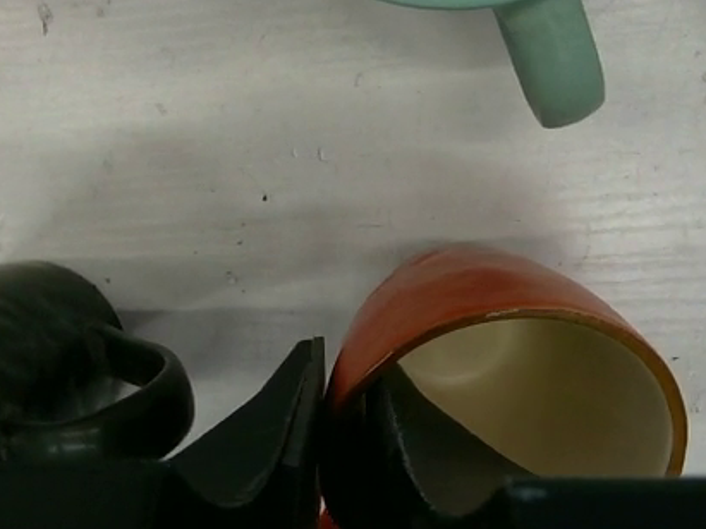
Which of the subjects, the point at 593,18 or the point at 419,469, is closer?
the point at 419,469

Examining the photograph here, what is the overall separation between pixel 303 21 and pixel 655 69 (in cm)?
8.1

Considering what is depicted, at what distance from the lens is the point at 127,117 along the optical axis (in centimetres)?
17.0

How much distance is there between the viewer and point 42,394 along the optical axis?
0.13m

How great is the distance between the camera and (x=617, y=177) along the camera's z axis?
15.9 cm

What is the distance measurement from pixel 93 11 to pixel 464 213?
10.3 cm

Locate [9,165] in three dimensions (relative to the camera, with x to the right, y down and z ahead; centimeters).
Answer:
(-9.1, -2.6, 17.7)

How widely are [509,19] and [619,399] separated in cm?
8.0

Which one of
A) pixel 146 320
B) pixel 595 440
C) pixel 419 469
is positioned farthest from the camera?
pixel 146 320

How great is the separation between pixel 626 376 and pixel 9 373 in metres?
0.12

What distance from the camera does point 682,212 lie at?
0.521 ft

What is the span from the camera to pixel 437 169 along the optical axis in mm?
163

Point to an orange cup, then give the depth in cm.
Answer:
(524,315), 11.3 cm

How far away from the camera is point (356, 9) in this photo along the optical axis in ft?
0.51

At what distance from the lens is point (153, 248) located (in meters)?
0.18

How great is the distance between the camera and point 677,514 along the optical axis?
1.31 inches

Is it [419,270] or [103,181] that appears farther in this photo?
[103,181]

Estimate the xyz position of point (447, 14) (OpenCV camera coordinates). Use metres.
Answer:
(0.022, -0.057, 0.154)
